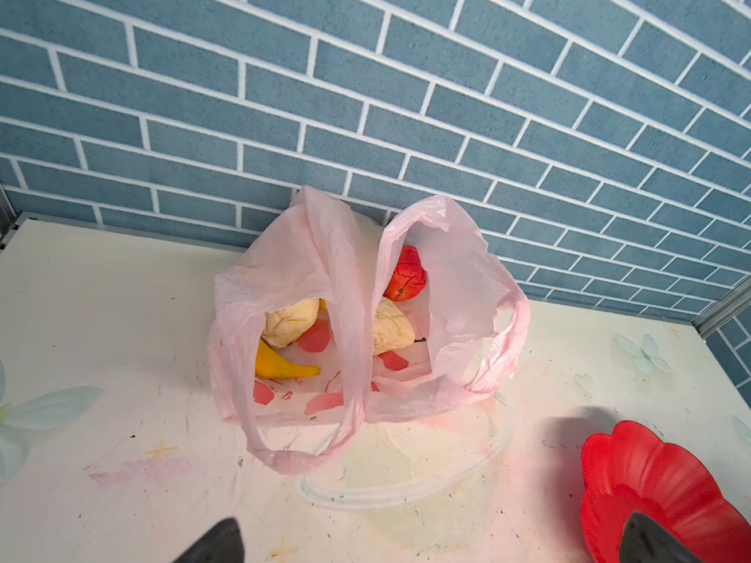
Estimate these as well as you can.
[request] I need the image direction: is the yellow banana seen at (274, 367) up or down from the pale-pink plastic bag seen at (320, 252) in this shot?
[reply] down
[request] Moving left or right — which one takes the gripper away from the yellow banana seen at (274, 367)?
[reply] right
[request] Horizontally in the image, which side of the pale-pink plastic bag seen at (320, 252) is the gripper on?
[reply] right
